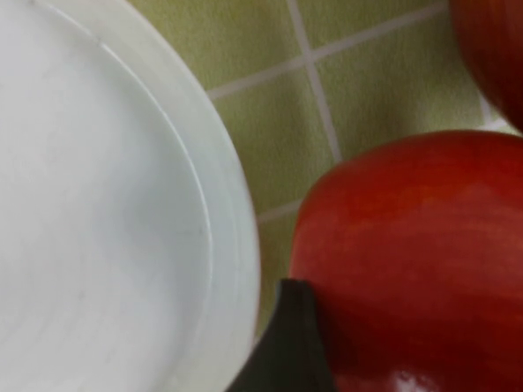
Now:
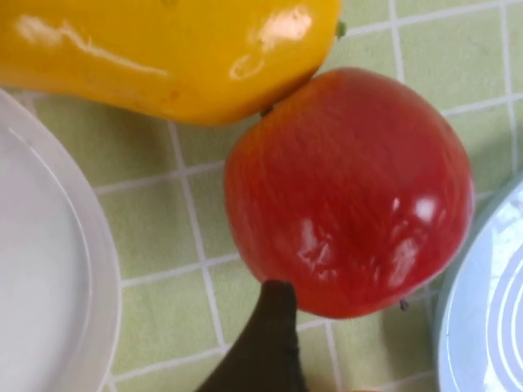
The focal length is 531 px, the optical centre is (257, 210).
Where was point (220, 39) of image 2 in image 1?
out of view
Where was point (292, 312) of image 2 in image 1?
on the gripper
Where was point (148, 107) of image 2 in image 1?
out of view
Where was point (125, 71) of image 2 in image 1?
out of view
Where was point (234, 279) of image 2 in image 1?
hidden
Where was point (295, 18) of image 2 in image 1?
out of view
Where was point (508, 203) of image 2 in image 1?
out of view
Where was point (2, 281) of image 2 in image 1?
[93, 238]
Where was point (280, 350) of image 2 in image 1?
on the gripper
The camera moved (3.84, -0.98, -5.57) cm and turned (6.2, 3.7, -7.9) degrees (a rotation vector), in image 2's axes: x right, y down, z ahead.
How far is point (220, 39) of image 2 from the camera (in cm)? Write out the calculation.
In image 1: out of view, so can't triangulate
Estimated depth ≈ 15.1 cm
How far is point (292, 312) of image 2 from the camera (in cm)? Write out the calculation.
In image 1: it moves with the camera, so can't triangulate
Estimated depth ≈ 9.7 cm
